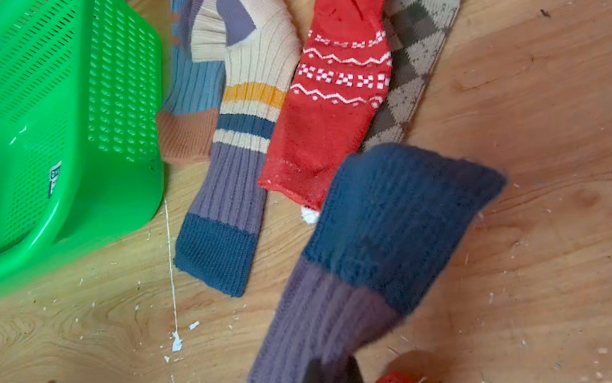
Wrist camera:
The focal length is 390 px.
1. Give me the range from the camera to the spot at (167,377). Tell me briefly.
About 31.2cm.
2. Give me the range from the camera to the spot at (354,44). Tell me briefly.
About 25.3cm.
3. Give me the range from the camera to the spot at (382,96). Tell me briefly.
About 22.8cm.
4. Give me the range from the camera to the spot at (286,252). Tell me briefly.
About 27.1cm.
5. Give me the range from the camera to the spot at (99,317). Tell me briefly.
About 37.8cm.
6. Give me the range from the camera to the spot at (595,161). Tell me briefly.
About 17.3cm.
